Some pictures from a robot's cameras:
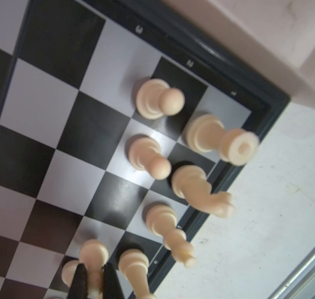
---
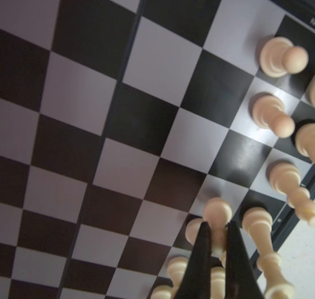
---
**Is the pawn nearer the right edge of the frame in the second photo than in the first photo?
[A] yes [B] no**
[A] yes

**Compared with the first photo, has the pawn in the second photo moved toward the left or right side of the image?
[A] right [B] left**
[A] right

